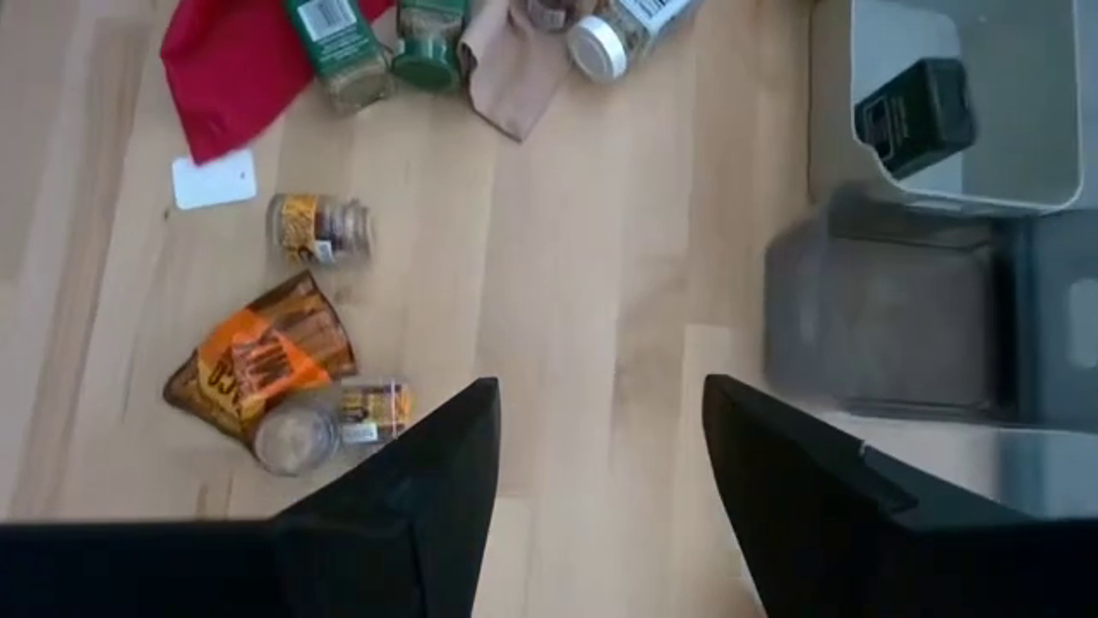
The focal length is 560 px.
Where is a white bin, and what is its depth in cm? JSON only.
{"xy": [1016, 174], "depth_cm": 38.6}
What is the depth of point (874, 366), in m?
0.400
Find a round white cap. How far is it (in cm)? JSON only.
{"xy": [596, 48], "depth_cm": 36.6}
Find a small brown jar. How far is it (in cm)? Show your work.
Location: (318, 224)
Edges: (268, 230), (371, 230)
Apparent size = 371 - 268 = 103 px
Actual size ≈ 5.8 cm
Depth = focal length · actual size / apparent size = 560 · 5.8 / 103 = 31.5 cm
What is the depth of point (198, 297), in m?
0.350
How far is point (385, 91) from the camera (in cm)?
37.3
